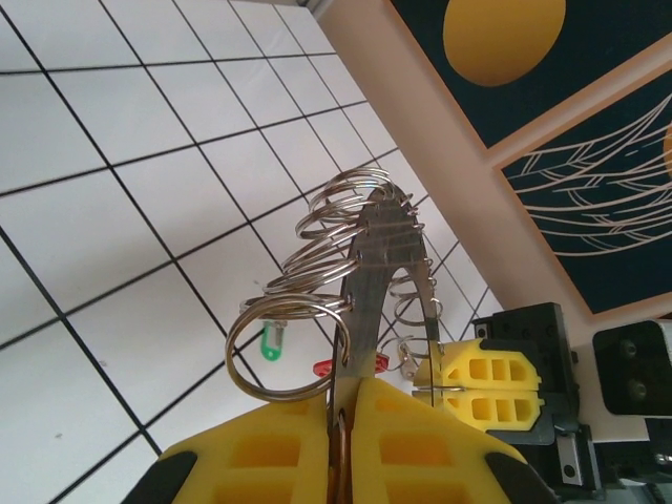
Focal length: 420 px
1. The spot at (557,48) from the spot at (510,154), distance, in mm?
168 millimetres
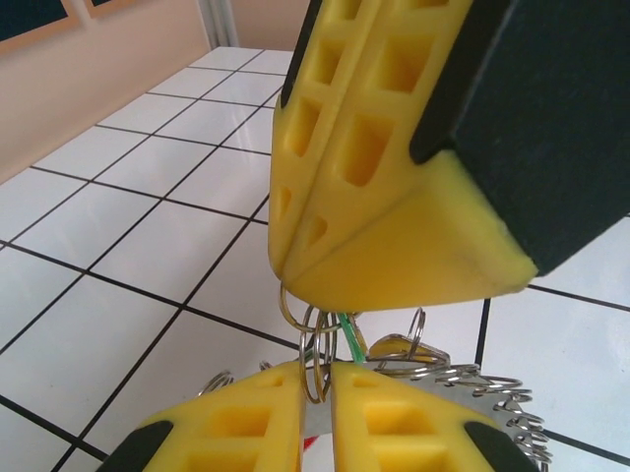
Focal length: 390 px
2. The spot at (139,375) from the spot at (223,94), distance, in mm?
415 millimetres
